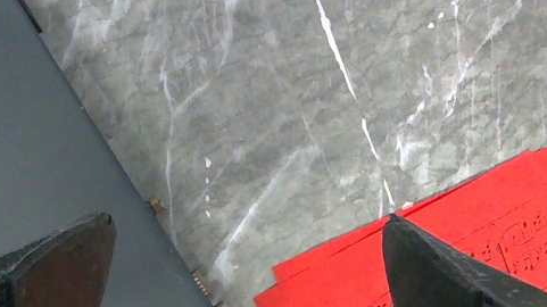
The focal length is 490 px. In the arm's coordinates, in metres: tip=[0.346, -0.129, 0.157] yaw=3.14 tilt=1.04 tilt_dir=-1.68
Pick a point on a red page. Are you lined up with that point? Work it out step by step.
Red page: at (510, 221)
Where the gripper would land if it went straight down: (213, 228)
Gap right in the picture: about 0.193 m
Gap up in the picture: about 0.007 m
Picture right, in the arm's axes = (cos(yaw), sin(yaw)) = (cos(3.14), sin(3.14)) = (-1.000, 0.002)
Picture up, in the arm's axes = (-sin(yaw), cos(yaw)) = (-0.002, -1.000)
Move = gap right * picture right + gap up * picture up = 0.193 * (-1.000, 0.002) + 0.007 * (-0.002, -1.000) = (-0.193, -0.007) m
Target = tip + move = (0.346, -0.129) + (-0.193, -0.007) = (0.153, -0.136) m
Length of the move = sqrt((-0.193)^2 + (-0.007)^2) = 0.193 m
Lined up (within 0.02 m)? 0.193 >= 0.02, so no
